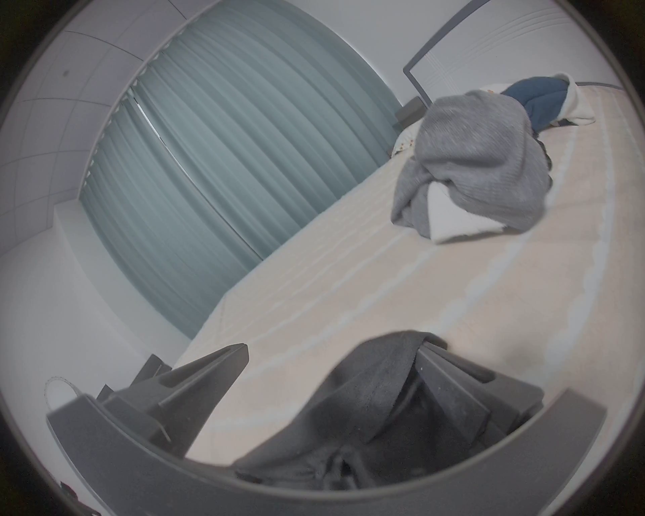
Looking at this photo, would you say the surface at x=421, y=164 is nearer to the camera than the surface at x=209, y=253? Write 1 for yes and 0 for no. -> 1
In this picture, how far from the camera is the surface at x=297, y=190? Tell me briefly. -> It's 124.3 cm away.
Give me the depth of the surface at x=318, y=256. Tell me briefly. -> Estimated at 42.7 cm.
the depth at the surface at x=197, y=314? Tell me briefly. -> Around 165.7 cm.
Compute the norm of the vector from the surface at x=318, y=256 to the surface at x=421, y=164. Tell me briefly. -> Straight line: 29.5 cm.
